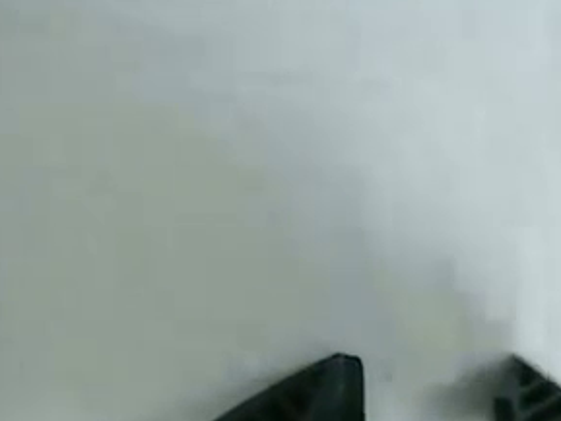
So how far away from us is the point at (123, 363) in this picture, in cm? 13.4
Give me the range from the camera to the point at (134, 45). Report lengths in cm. 12.5
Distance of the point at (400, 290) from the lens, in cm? 13.0
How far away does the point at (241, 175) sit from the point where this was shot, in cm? 12.8
